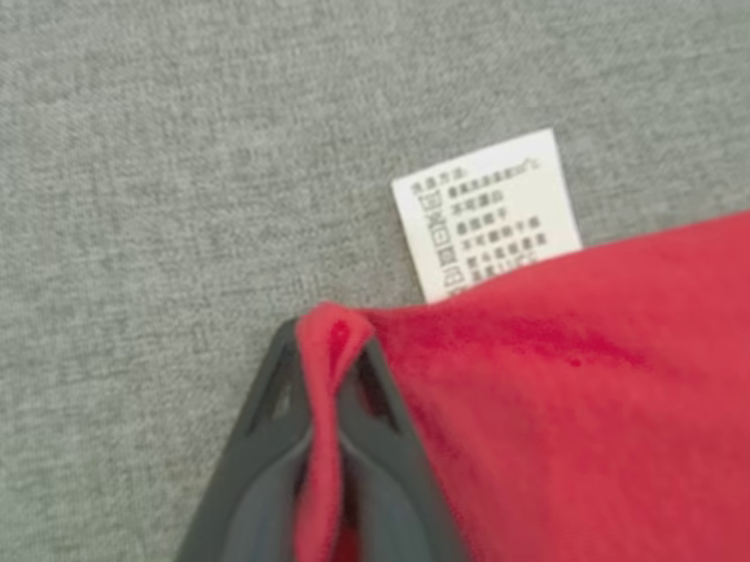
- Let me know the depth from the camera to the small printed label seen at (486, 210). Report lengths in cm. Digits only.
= 9.8
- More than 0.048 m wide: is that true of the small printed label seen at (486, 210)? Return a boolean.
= false
